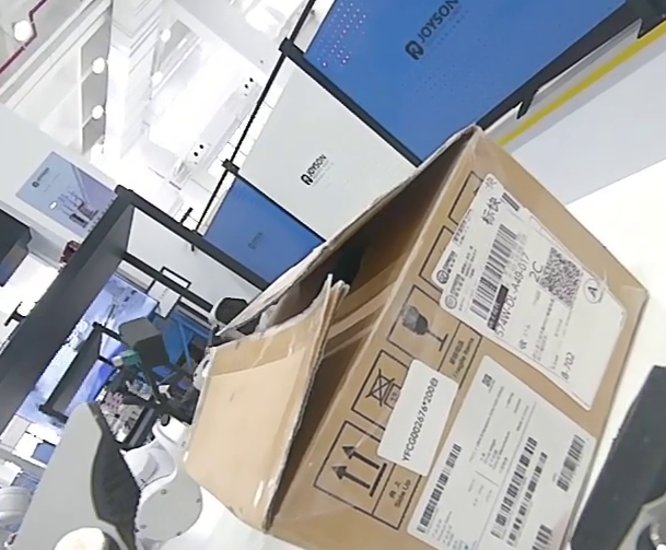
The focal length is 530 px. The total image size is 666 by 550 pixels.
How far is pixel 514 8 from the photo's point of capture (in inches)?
94.86

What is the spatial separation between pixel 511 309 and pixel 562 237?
62mm

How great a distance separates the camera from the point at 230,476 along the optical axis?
0.981 feet

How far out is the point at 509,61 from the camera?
2.63 m

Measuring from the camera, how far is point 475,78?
2800 mm

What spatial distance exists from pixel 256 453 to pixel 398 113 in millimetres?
3115

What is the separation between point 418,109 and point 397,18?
53.8cm

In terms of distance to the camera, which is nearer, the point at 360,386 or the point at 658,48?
the point at 360,386

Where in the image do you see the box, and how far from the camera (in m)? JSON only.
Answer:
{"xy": [450, 351], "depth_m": 0.261}

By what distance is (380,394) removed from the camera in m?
0.24

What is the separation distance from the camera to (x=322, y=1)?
2.85m

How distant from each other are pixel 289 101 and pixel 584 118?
1807 mm

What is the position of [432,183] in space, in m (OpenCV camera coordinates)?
(0.053, -0.047, 0.299)

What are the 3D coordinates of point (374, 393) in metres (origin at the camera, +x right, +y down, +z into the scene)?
(0.017, 0.059, 0.242)

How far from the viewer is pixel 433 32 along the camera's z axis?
2691 mm

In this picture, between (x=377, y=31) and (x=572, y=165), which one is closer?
(x=572, y=165)

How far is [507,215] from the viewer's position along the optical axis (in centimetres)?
29.4

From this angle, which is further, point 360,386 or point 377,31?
point 377,31
